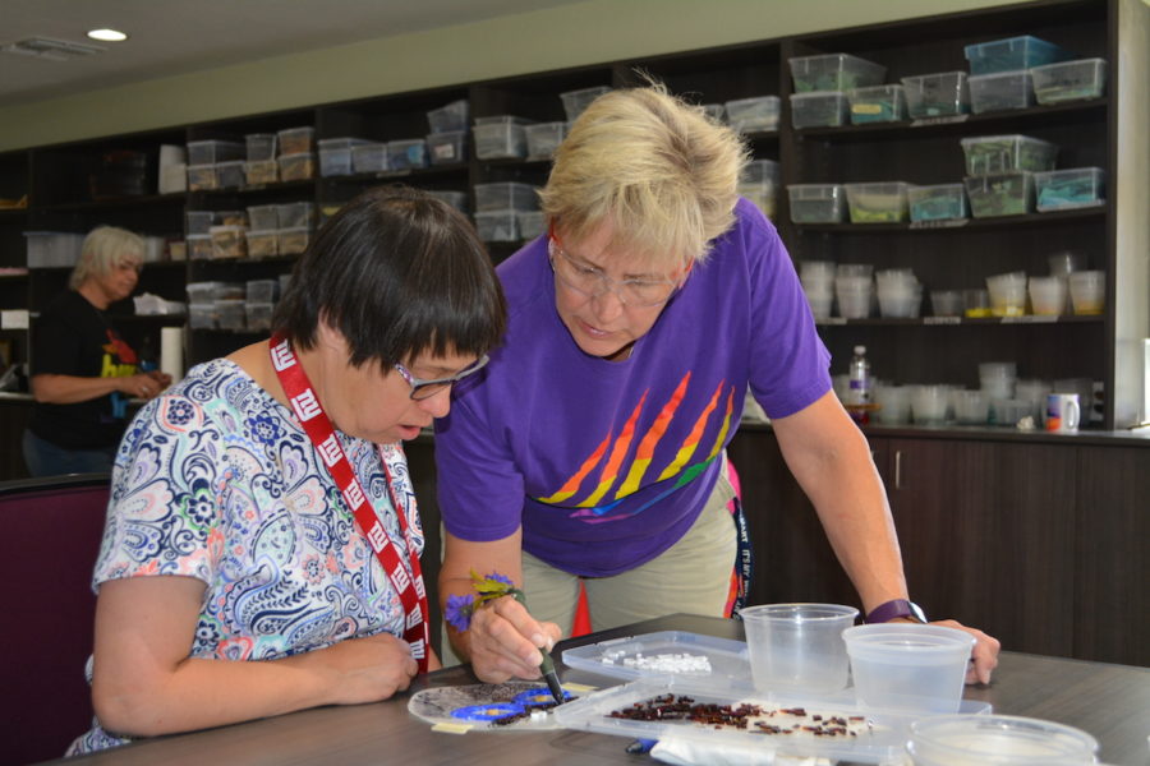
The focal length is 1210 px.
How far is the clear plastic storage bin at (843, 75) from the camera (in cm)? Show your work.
Opposite edges: (790, 74), (886, 71)
Physical size ≈ 36.0 cm
Size in pixels = sqrt((886 - 790)^2 + (74 - 71)^2) = 96 px
Depth = focal length * physical size / size in pixels = 1210 * 36.0 / 96 = 453.8 cm
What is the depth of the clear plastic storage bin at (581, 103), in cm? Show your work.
Opposite edges: (562, 105), (610, 90)
Physical size ≈ 21.9 cm
Size in pixels = sqrt((610 - 562)^2 + (105 - 90)^2) = 50 px
Depth = focal length * physical size / size in pixels = 1210 * 21.9 / 50 = 530.0 cm
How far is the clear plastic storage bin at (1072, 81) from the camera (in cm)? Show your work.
Opposite edges: (1032, 87), (1105, 76)
Physical size ≈ 24.5 cm
Size in pixels = sqrt((1105 - 1032)^2 + (87 - 76)^2) = 74 px
Depth = focal length * physical size / size in pixels = 1210 * 24.5 / 74 = 400.6 cm
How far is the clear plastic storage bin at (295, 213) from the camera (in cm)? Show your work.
Opposite edges: (276, 213), (314, 213)
Physical size ≈ 19.5 cm
Size in pixels = 314 - 276 = 38 px
Depth = focal length * physical size / size in pixels = 1210 * 19.5 / 38 = 620.9 cm
